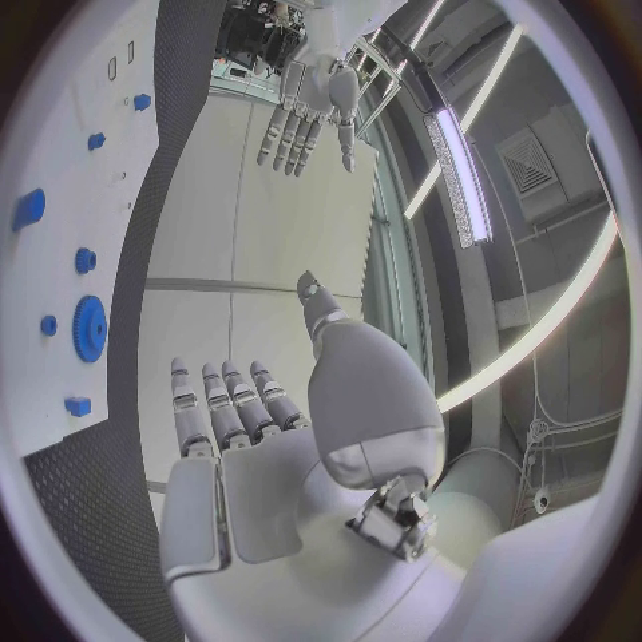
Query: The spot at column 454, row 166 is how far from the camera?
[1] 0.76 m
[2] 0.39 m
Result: [2]
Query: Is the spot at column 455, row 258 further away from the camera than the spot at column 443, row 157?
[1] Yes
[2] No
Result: [1]
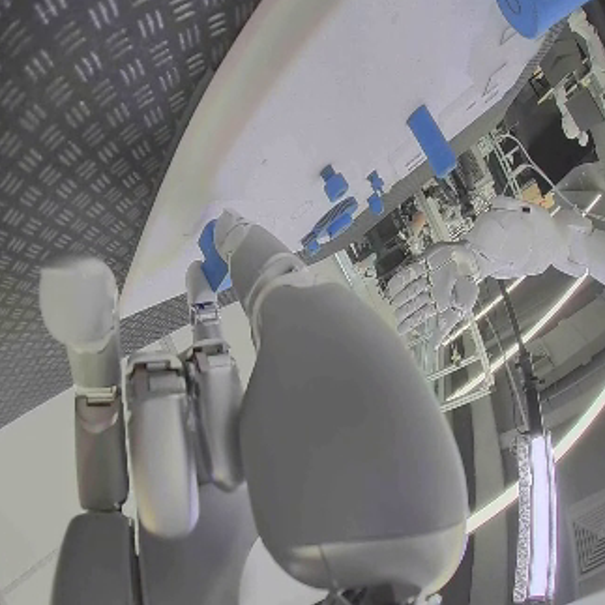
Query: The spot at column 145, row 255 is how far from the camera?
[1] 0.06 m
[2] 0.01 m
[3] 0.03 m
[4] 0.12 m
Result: [4]
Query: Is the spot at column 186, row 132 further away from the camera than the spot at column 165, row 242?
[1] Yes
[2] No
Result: [2]
